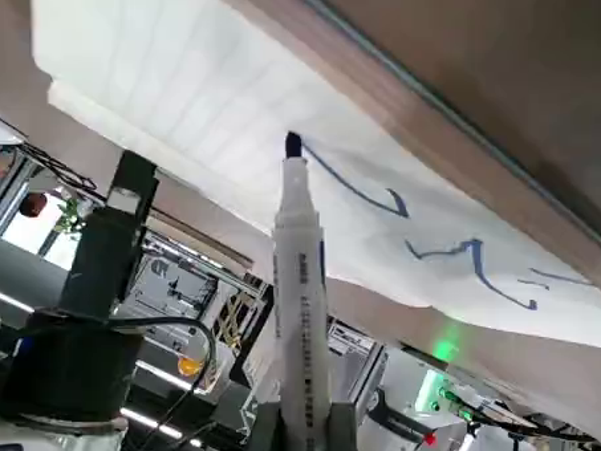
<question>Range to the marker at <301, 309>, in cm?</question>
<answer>About 13.4 cm.</answer>
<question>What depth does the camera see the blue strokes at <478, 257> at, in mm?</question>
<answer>About 156 mm.</answer>
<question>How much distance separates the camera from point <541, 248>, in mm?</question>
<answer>About 124 mm.</answer>
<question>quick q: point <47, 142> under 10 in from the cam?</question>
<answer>No.</answer>
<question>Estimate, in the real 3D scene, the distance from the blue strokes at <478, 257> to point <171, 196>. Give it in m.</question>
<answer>About 0.452 m.</answer>
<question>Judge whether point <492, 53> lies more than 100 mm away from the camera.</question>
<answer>No.</answer>
